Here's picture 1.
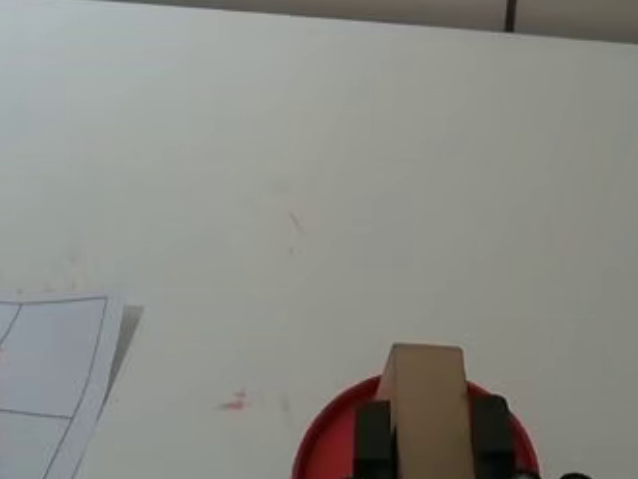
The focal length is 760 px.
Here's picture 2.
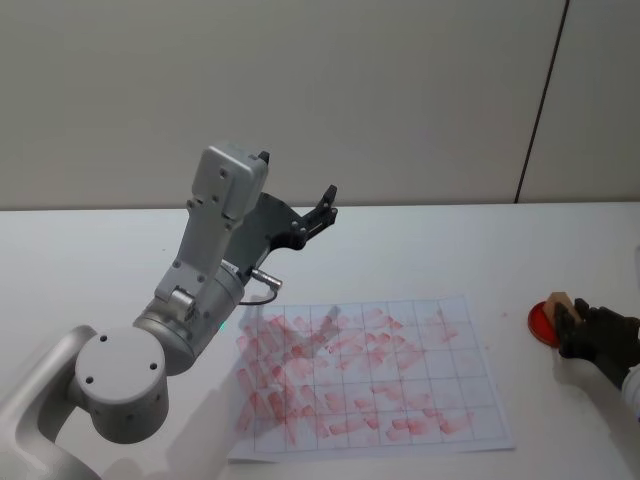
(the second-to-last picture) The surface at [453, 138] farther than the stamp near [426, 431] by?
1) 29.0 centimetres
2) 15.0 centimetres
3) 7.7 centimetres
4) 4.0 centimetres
2) 15.0 centimetres
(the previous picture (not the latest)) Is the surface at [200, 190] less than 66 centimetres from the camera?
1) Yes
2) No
1) Yes
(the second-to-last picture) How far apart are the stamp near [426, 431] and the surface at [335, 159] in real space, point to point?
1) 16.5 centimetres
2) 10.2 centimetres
1) 16.5 centimetres
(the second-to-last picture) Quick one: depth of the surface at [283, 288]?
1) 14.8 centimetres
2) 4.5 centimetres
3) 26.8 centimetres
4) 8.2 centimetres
3) 26.8 centimetres
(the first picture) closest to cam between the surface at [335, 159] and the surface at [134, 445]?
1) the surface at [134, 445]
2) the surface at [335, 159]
1) the surface at [134, 445]
